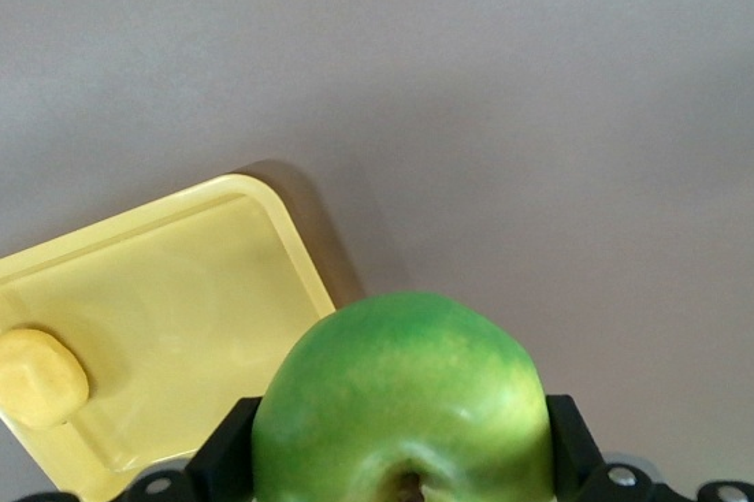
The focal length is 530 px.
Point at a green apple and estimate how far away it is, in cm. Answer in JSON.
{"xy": [403, 427], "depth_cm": 11.9}
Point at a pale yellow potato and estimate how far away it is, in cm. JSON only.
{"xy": [44, 380], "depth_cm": 42.6}
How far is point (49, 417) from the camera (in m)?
0.43
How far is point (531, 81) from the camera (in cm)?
37.0
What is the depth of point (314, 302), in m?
0.40
